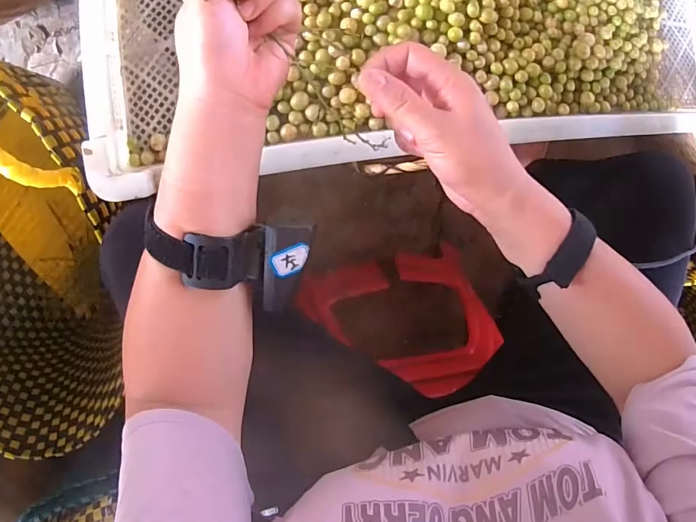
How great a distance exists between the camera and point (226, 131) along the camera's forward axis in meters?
0.26

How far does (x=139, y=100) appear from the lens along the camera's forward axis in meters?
0.41

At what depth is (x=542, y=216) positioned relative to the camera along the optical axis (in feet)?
0.92

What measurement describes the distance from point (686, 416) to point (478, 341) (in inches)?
16.71

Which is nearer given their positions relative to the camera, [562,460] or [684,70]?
[562,460]

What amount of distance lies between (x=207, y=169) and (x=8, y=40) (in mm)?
989

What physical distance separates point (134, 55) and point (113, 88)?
0.04m

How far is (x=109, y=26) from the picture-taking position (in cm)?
37.5

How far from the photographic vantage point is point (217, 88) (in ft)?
0.81

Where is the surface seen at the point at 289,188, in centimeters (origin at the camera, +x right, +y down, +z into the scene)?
(-11.5, -14.2, 89.9)

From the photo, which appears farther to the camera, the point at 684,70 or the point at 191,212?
the point at 684,70

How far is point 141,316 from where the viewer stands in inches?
11.65

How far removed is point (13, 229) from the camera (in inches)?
32.65

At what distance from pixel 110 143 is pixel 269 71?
22.0cm

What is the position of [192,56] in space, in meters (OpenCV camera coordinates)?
(-0.092, -0.119, 0.241)

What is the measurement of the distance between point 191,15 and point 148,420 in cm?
26.9

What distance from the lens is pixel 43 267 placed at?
2.812 ft

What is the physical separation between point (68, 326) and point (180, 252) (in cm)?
80.1

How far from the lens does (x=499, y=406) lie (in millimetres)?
398

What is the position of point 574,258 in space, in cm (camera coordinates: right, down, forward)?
(14.9, 0.1, 27.7)
